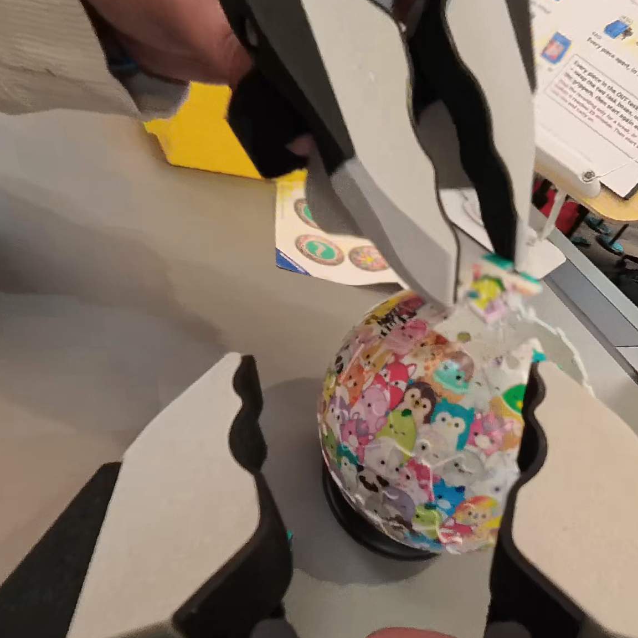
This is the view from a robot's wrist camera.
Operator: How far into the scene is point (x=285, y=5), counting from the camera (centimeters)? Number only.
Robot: 13
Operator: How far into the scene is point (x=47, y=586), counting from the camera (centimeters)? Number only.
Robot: 7
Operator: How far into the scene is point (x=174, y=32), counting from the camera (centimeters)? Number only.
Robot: 18
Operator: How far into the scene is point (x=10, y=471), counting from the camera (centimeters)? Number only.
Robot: 21
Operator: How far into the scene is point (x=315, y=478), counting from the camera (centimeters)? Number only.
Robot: 24
